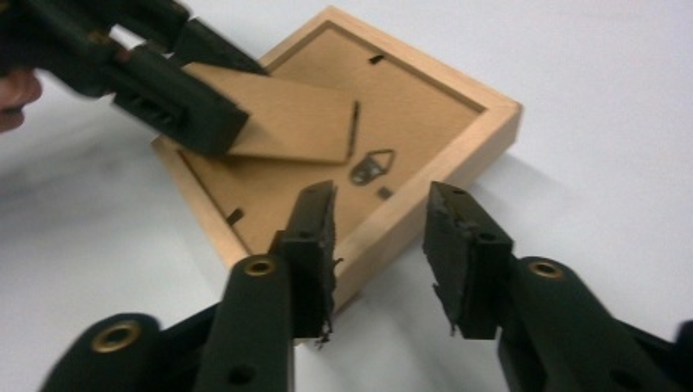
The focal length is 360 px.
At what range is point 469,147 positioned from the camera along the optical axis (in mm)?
125

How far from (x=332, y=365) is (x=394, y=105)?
0.105m

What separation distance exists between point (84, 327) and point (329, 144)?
0.131 metres

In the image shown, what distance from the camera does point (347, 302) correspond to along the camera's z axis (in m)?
0.142

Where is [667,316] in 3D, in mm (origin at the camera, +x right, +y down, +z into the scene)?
(114, 43, 125)

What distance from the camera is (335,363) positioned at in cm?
13.0

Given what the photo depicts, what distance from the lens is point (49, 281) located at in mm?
167

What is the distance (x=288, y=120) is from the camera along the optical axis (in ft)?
0.471

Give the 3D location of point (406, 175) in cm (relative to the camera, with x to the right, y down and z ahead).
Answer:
(2.2, -0.7, 13.1)

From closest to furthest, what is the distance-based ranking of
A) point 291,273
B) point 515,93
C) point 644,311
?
point 291,273 < point 644,311 < point 515,93

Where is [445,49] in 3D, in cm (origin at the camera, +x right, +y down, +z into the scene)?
(6.5, -9.6, 23.2)

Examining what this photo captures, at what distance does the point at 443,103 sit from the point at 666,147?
0.376 ft

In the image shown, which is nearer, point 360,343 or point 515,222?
point 360,343

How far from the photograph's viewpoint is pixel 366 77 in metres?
0.163

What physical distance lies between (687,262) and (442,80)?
11.6 cm

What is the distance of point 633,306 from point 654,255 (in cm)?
2.5

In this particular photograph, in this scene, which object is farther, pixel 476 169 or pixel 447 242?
pixel 476 169

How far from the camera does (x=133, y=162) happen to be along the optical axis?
0.207 metres

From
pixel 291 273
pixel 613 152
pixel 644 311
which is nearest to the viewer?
pixel 291 273

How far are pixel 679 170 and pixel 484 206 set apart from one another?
3.46 inches

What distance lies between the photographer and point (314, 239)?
71mm

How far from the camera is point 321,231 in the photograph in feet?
0.247

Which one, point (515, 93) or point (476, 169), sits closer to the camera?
point (476, 169)
